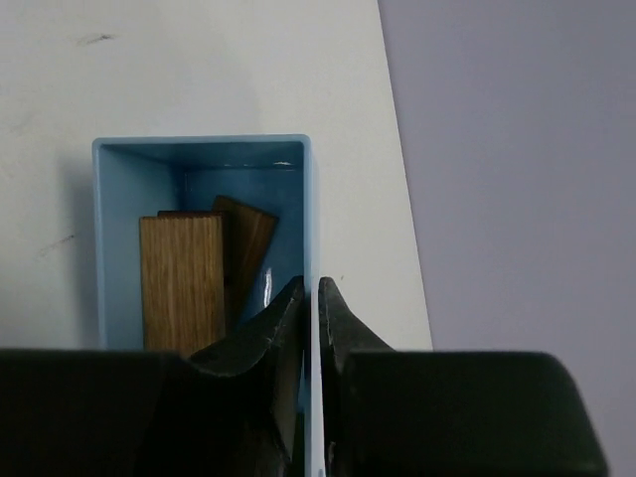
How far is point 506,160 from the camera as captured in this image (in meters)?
0.360

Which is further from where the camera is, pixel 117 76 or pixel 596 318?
pixel 596 318

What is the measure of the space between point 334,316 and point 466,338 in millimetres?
434

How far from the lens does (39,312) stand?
150mm

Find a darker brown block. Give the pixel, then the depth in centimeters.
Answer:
(248, 243), 16.5 centimeters

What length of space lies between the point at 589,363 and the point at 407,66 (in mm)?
359

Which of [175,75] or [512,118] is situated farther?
[512,118]

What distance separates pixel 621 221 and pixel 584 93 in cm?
11.4

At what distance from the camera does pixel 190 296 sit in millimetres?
144

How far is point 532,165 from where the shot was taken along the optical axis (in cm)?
34.9

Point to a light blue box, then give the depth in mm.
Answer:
(204, 149), 140 mm

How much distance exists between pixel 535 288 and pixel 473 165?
0.146 metres

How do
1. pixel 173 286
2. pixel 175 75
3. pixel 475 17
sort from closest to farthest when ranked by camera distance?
pixel 173 286 → pixel 175 75 → pixel 475 17

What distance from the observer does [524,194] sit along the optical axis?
1.196ft

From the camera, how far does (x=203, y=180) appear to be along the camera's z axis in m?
0.177

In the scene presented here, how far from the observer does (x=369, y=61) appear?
0.339 meters

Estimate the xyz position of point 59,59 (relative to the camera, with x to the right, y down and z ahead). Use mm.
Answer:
(-105, -69, 151)

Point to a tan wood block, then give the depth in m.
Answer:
(181,278), 0.145 m

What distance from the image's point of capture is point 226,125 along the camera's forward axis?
217 millimetres

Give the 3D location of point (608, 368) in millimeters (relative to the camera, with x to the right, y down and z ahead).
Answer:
(291, 137, 398)
